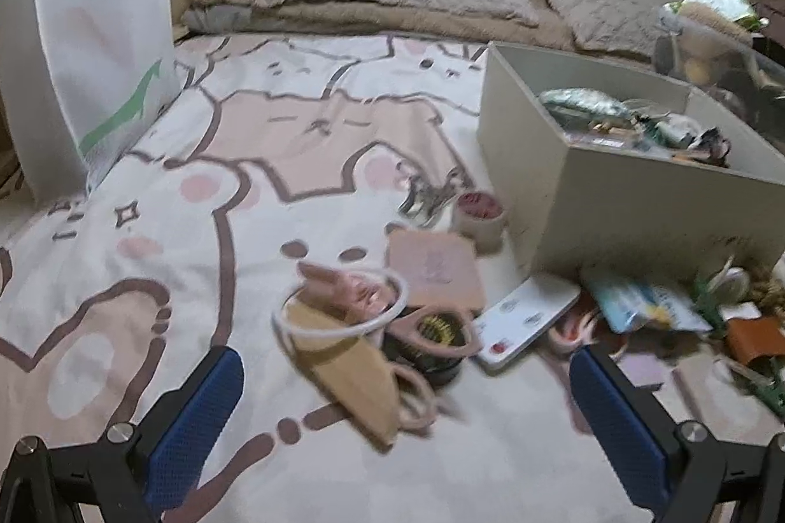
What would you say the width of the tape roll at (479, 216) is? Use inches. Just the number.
1.6

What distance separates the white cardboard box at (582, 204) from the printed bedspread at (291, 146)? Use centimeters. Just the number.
29.7

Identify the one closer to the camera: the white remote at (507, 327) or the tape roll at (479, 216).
white remote

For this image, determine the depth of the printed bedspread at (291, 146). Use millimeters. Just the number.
398

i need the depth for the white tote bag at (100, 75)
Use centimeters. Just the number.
27.1

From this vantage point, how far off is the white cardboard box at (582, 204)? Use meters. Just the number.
0.228

